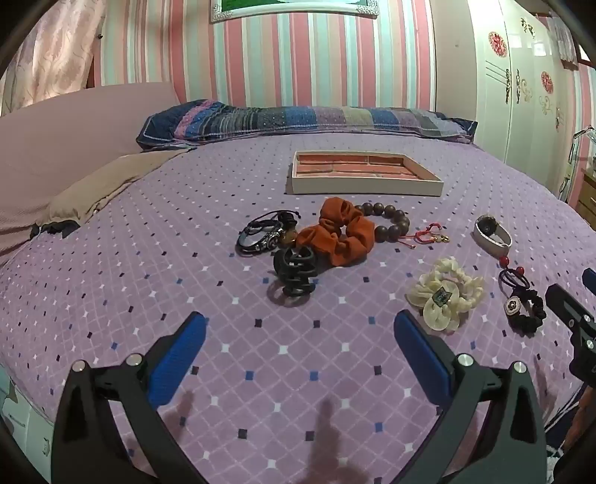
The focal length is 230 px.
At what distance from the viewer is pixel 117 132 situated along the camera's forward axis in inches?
34.74

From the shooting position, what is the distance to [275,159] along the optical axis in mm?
696

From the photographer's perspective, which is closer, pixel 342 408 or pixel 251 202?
pixel 342 408

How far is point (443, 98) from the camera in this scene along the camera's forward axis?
134.5 cm

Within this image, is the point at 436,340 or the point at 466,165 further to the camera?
the point at 466,165

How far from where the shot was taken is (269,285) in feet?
0.778

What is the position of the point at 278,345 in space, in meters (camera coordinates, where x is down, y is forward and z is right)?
(0.087, 0.184, -0.017)

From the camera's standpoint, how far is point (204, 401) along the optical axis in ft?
0.466

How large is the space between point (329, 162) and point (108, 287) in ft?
1.968

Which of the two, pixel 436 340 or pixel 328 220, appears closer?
pixel 436 340

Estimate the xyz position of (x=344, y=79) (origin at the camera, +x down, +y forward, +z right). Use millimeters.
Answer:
(-1324, 1466, 371)

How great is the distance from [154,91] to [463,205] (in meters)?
1.952

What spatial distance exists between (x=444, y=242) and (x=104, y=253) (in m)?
0.549

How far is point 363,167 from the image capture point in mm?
578

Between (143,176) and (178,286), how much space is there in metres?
0.720

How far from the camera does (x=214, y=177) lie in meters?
0.585

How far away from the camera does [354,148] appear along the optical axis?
780mm

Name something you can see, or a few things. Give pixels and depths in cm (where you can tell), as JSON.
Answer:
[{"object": "cream scrunchie", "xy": [443, 298], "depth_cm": 18.8}, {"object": "long patchwork pillow", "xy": [306, 119], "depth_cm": 112.0}, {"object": "orange scrunchie", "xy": [343, 233]}, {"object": "wide bed", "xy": [112, 283], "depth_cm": 23.5}]
